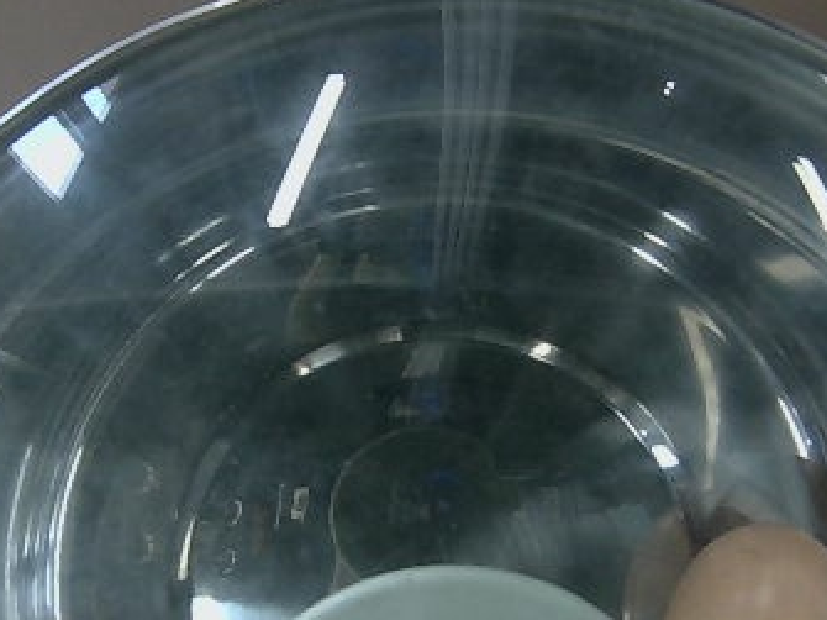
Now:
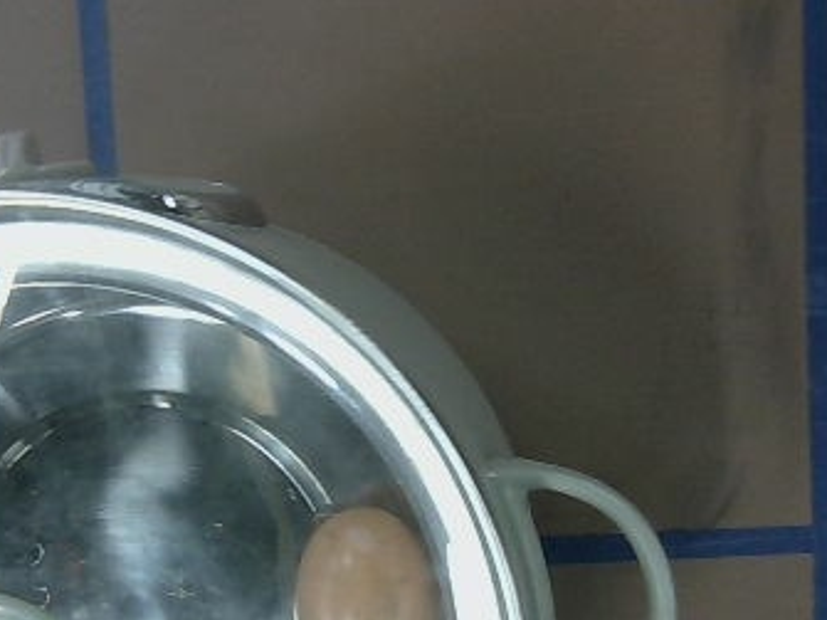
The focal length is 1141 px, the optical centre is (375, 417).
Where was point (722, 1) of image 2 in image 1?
out of view
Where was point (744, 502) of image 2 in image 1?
out of view
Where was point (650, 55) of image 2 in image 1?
out of view
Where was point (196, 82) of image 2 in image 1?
out of view
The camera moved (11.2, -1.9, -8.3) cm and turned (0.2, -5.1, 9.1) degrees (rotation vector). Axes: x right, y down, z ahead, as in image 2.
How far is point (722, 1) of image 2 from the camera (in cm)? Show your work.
In image 1: out of view, so can't triangulate
Depth by eye ≈ 36.6 cm
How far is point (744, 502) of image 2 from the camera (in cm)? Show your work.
In image 1: out of view, so can't triangulate
Depth by eye ≈ 38.4 cm
